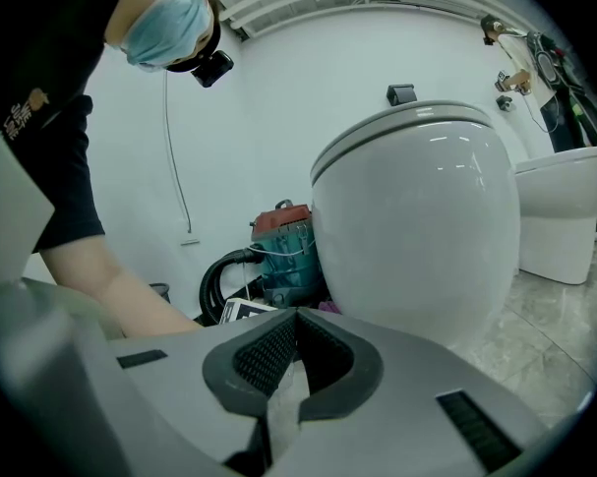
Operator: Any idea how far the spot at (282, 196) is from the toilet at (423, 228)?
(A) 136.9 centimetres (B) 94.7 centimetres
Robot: (B)
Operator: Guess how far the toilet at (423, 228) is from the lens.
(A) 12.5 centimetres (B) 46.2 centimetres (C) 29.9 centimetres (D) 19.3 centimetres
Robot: (A)
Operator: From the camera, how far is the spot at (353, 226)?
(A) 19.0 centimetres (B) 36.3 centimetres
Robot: (A)
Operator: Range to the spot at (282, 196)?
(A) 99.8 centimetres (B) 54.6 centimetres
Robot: (A)
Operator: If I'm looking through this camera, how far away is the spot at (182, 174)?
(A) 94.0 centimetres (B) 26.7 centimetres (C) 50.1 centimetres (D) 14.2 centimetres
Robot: (C)
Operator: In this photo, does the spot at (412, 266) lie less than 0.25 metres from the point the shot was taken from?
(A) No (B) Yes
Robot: (B)
